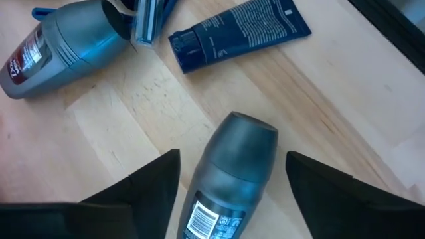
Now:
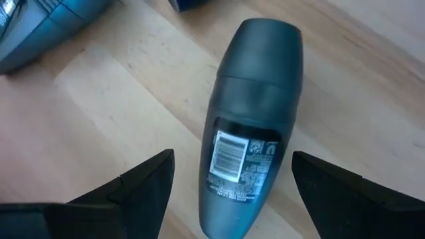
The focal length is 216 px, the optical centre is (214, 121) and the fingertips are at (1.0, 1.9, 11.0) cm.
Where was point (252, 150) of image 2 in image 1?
[221, 222]
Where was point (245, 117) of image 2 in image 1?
[219, 198]
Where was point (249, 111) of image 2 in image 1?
[223, 195]
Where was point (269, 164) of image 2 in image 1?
[233, 233]
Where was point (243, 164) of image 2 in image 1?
[212, 230]
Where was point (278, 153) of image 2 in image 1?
[242, 224]
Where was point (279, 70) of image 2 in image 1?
[252, 168]
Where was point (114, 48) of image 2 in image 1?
[122, 91]
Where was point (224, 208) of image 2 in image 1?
out of view
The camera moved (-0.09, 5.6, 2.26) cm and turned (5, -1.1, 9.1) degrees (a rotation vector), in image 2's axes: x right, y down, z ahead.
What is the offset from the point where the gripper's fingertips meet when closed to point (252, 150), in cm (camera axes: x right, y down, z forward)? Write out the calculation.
In image 1: (221, 222)
Lens distortion: small
Corrected for the turn = (221, 222) rotated by (-5, 1.1, -9.1) degrees = (244, 243)
Shift in y = 243 - 150 = 93 px
Pixels from centre = 243 - 121 = 122 px
Depth = (focal length * move down - pixels from centre * move ahead) / shift = (216 * 5.6 - 122 * 2.26) / 93 = (1209.6 - 275.72) / 93 = 933.88 / 93 = 10.0 cm
Right of the camera = (x - centre x) * depth / focal length = (252 - 214) * 10.0 / 216 = 1.8 cm
Down from the camera = (y - centre y) * depth / focal length = (150 - 121) * 10.0 / 216 = 1.3 cm
Offset = (right, down, depth) - fingertips = (1.8, 1.3, 10.0) - (1.0, 1.9, 11.0) = (0.8, -0.6, -1.0) cm
Between the fingers? yes
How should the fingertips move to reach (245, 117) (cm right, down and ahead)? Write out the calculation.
In image 1: (219, 198)
Lens distortion: small
Corrected for the turn = (219, 198) rotated by (-5, 1.1, -9.1) degrees = (237, 218)
Shift in y = 218 - 117 = 101 px
Pixels from centre = 218 - 121 = 97 px
Depth = (focal length * move down - pixels from centre * move ahead) / shift = (216 * 5.6 - 97 * 2.26) / 101 = (1209.6 - 219.22) / 101 = 990.38 / 101 = 9.8 cm
Right of the camera = (x - centre x) * depth / focal length = (245 - 214) * 9.8 / 216 = 1.4 cm
Down from the camera = (y - centre y) * depth / focal length = (117 - 121) * 9.8 / 216 = -0.2 cm
Offset = (right, down, depth) - fingertips = (1.4, -0.2, 9.8) - (1.0, 1.9, 11.0) = (0.4, -2.1, -1.2) cm
Between the fingers? no
